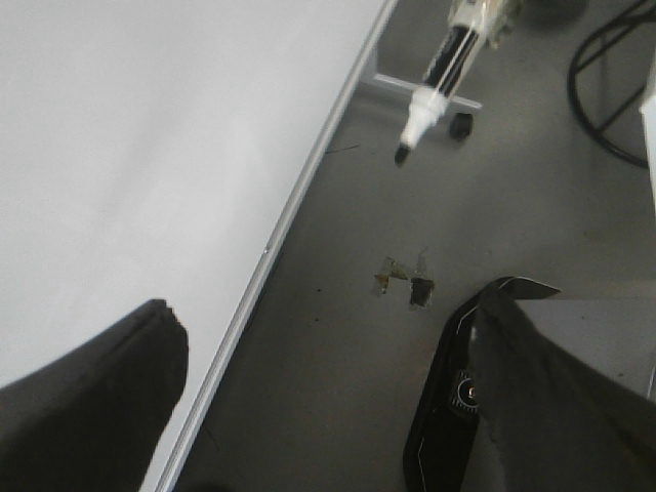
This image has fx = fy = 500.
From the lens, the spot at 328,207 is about 120.8 cm away.
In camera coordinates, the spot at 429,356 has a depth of 107.3 cm.
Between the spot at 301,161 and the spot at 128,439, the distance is 43.6 cm.
